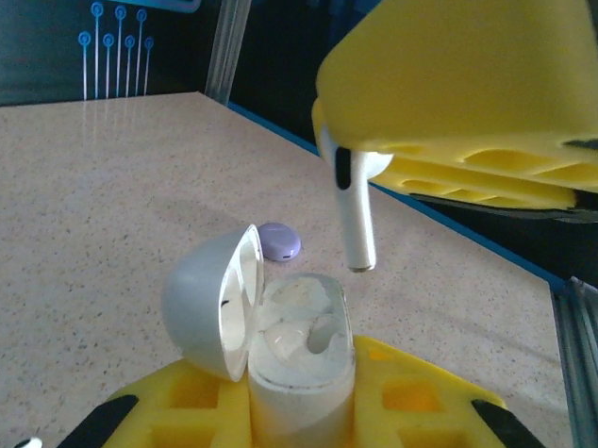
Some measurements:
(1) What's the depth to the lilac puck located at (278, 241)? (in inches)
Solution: Around 14.9 inches.
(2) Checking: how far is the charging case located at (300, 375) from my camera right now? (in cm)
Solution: Around 6.3 centimeters.
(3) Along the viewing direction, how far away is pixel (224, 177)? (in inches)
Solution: Around 19.2 inches.
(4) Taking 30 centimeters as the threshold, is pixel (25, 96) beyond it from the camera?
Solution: Yes.
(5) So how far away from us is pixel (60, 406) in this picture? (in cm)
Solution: Around 21.0 centimeters.
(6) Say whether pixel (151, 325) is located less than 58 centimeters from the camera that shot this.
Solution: Yes.
